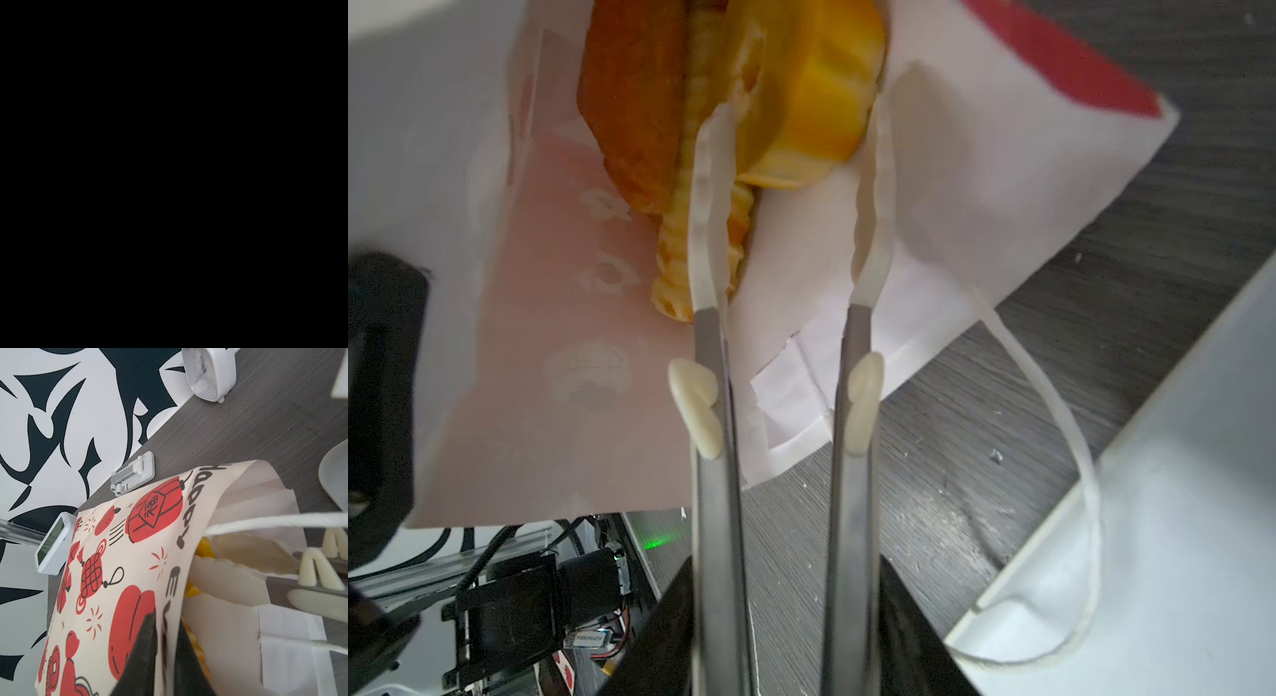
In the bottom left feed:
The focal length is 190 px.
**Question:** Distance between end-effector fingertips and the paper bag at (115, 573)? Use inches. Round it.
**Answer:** approximately 3 inches

